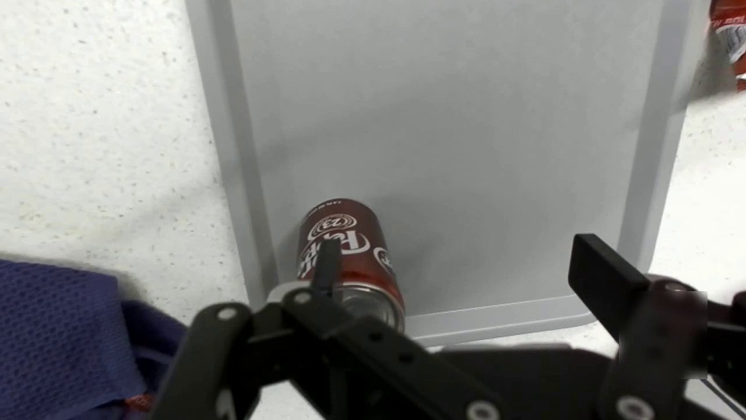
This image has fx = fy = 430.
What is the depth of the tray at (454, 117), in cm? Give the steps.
Physical size ≈ 30.9 cm
Edge pixels: (221, 172), (671, 172)
Size in pixels = 671 − 221 = 450 px
Distance from the camera = focal length × physical size / size in pixels = 430 × 30.9 / 450 = 29.5 cm
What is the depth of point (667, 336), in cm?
8.8
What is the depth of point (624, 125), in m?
0.298
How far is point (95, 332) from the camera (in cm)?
26.8
